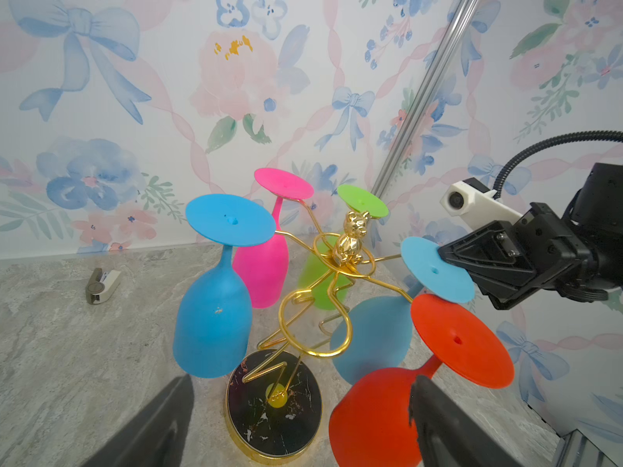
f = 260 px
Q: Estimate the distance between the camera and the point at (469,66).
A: Looks like 28.5 inches.
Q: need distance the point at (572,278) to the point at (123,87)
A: 25.5 inches
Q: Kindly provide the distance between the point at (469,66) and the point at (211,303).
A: Approximately 33.6 inches.
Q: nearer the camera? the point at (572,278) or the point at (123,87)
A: That's the point at (572,278).
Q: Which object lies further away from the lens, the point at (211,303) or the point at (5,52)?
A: The point at (5,52) sits farther back.
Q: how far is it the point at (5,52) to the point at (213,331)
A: 17.9 inches
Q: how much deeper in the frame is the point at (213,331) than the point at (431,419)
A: Approximately 6.6 inches.
